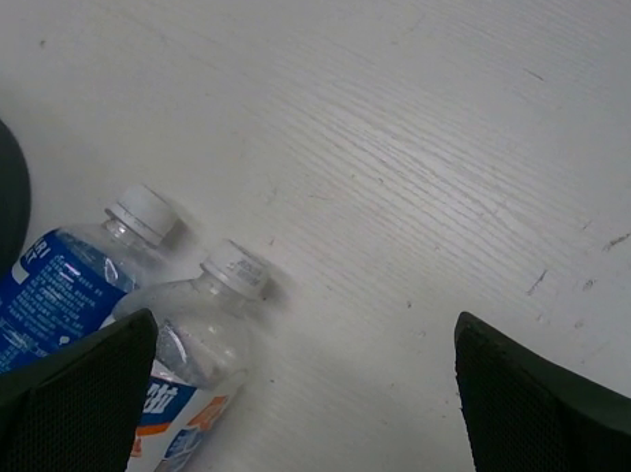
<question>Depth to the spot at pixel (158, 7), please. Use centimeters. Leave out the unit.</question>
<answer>33.4</answer>
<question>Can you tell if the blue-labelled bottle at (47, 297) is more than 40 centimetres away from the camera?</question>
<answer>No</answer>
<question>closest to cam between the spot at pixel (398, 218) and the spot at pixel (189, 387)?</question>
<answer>spot at pixel (189, 387)</answer>
